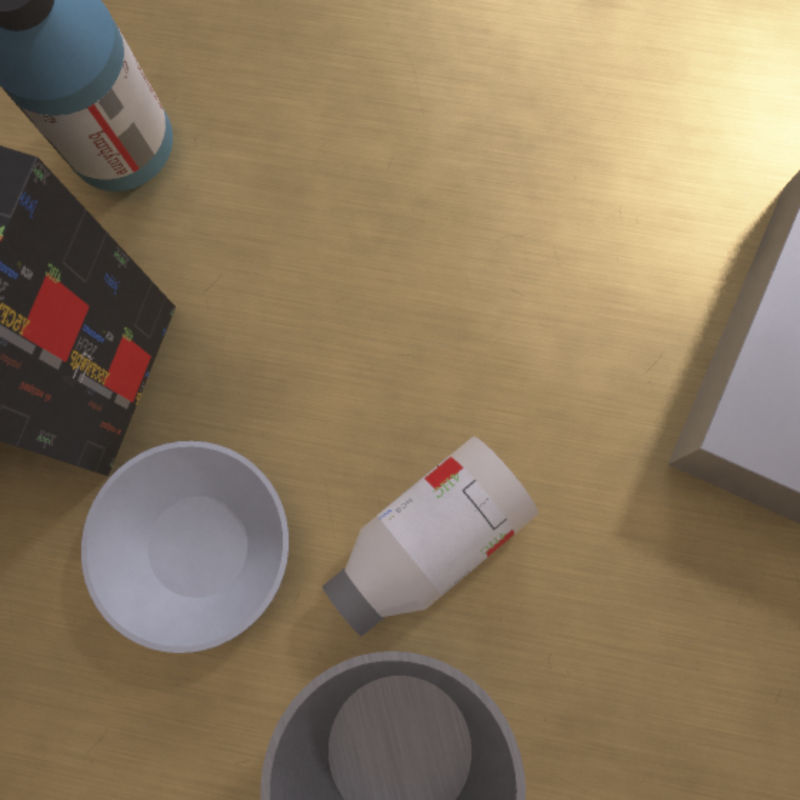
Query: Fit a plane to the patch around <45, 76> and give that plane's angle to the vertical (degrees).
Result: 33°
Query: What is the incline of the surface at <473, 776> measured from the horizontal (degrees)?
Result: 78°
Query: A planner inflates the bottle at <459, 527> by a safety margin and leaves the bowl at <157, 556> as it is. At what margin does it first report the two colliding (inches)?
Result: 0.7 inches
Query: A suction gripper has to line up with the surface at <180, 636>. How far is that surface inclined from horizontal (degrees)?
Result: 52°
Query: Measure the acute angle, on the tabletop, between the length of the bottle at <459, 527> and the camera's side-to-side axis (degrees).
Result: 39°
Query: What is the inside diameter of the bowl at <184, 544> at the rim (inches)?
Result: 3.7 inches
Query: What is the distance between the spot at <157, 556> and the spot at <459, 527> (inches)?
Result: 6.2 inches
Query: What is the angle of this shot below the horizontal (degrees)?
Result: 78°
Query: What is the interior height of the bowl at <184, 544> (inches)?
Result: 1.0 inches
